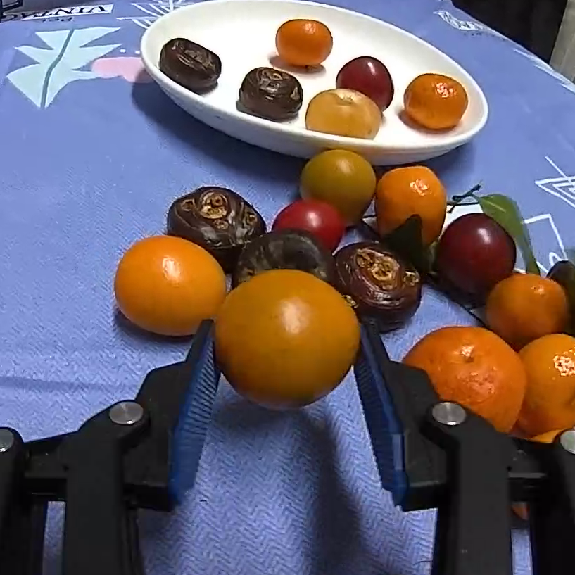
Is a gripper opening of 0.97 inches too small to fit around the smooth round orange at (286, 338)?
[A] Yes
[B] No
A
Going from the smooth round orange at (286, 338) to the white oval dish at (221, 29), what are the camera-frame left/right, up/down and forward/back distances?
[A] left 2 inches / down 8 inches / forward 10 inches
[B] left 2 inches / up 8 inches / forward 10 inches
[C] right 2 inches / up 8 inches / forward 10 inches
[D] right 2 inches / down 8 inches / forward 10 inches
B
